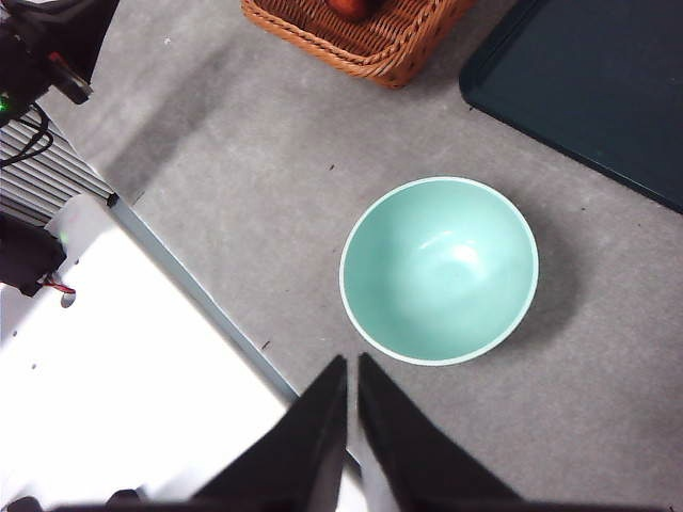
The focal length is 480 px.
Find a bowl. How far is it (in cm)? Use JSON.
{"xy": [438, 269], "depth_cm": 34.1}
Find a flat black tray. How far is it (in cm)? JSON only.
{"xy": [590, 90], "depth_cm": 34.6}
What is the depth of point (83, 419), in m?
0.42
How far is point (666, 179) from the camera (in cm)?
30.6
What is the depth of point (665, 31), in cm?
34.0
